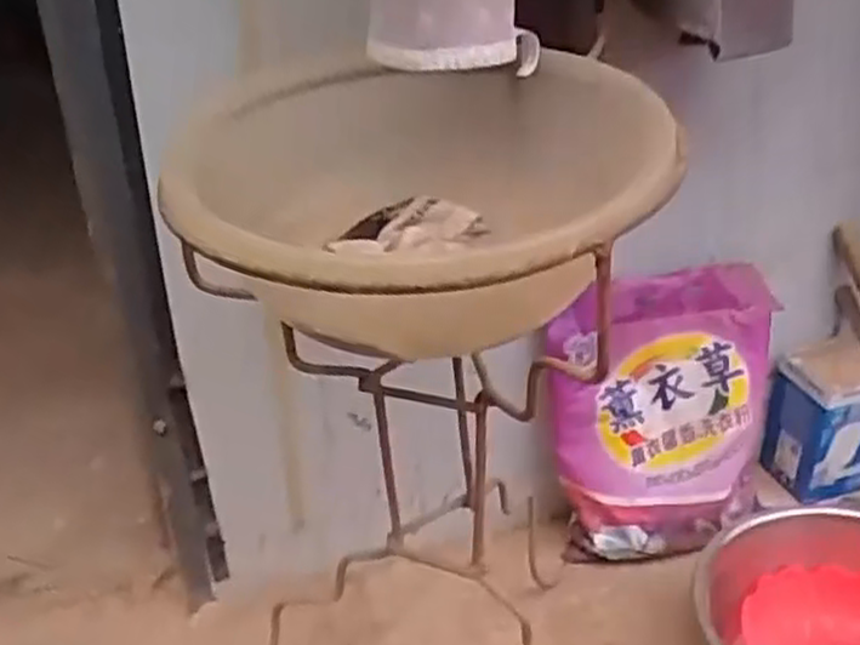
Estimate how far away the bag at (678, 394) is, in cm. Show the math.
Edges: (663, 274), (663, 557)
Actual size ≈ 32.6 cm
Size in the image = 557 - 274 = 283 px
Focal length ≈ 920 px
Depth = focal length · actual size / size in the image = 920 · 32.6 / 283 = 106.0 cm
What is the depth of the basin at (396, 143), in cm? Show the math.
Edges: (160, 183), (685, 173)
Actual size ≈ 37.2 cm
Size in the image = √((685 - 160)² + (183 - 173)²) = 525 px
Depth = focal length · actual size / size in the image = 920 · 37.2 / 525 = 65.2 cm
